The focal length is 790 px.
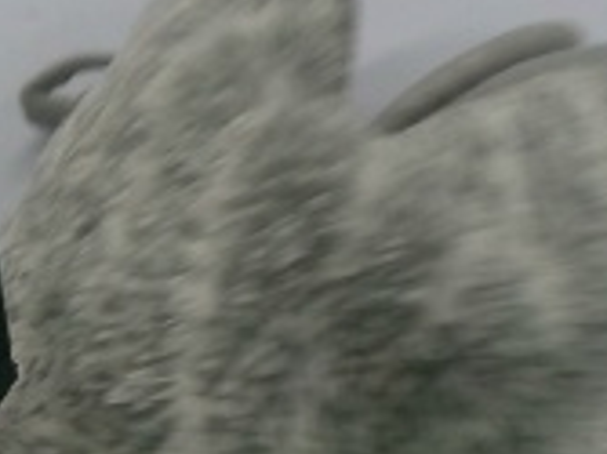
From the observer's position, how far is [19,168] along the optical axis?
7.22 inches

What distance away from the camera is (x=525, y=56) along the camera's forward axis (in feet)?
0.625

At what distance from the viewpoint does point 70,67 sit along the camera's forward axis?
7.53 inches

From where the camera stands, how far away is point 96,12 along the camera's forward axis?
0.198 meters

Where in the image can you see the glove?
(339,339)

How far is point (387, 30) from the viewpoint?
195mm

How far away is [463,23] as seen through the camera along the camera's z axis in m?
0.196
